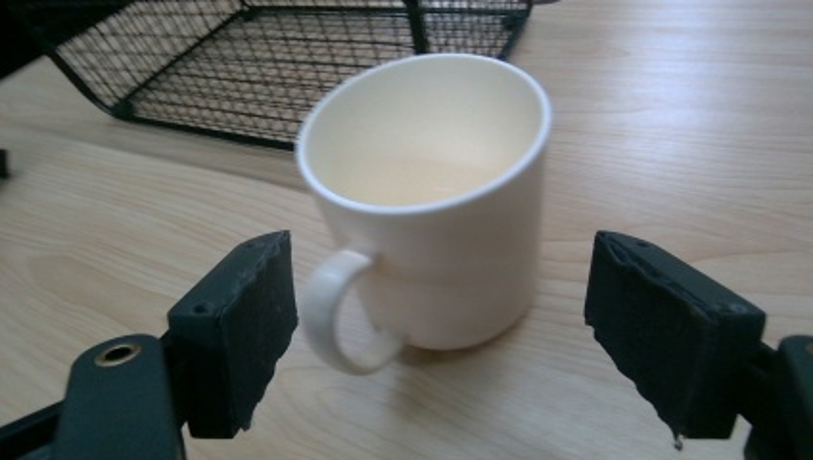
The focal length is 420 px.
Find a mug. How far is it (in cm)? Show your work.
Pixel: (422, 142)
Opposite edges: (421, 56), (431, 347)
Apparent size = √((431 − 421)² + (347 − 56)²) = 291 px
Physical size ≈ 11.3 cm
Distance from the camera = focal length × physical size / apparent size = 420 × 11.3 / 291 = 16.3 cm
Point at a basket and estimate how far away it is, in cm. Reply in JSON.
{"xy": [215, 68], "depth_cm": 39.5}
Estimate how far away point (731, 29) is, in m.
0.289
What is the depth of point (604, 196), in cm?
21.5
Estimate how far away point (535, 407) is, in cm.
15.7
